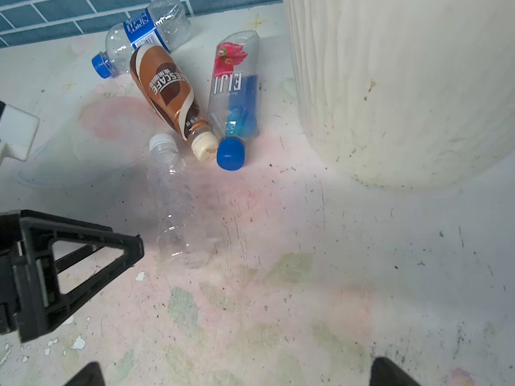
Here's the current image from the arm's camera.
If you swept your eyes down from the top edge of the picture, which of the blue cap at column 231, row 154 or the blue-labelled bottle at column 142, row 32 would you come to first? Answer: the blue-labelled bottle
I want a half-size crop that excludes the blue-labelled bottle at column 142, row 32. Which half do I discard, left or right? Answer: left
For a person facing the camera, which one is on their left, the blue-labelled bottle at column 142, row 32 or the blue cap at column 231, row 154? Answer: the blue cap
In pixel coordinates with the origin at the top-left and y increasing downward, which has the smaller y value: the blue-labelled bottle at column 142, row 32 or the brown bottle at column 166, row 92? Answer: the blue-labelled bottle
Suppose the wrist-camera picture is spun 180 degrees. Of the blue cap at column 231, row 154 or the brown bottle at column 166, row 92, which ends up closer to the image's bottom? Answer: the brown bottle
